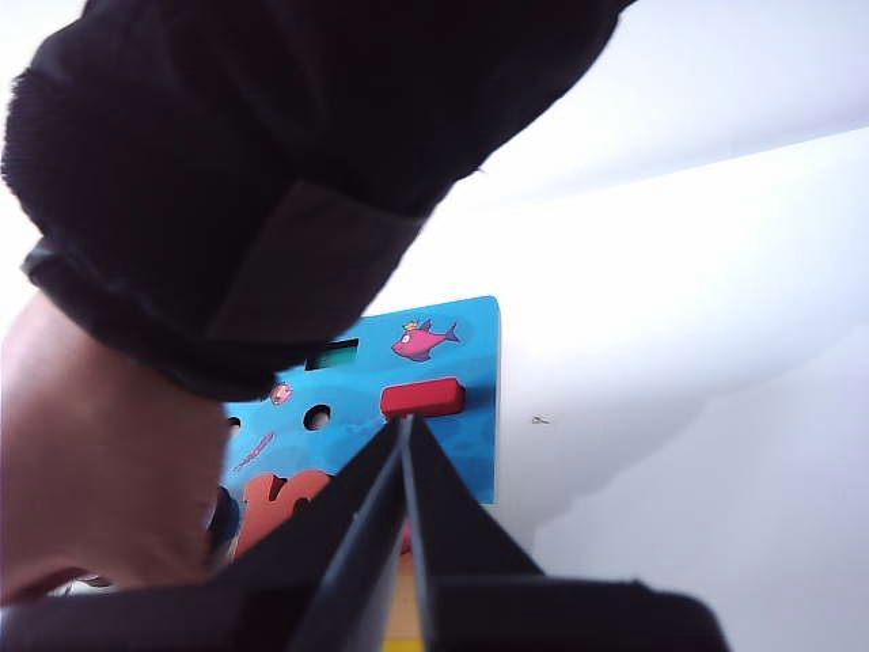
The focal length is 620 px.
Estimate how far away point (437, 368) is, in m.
0.26
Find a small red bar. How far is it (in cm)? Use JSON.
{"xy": [439, 397], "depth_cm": 24.0}
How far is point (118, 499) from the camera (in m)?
0.15
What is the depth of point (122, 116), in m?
0.12
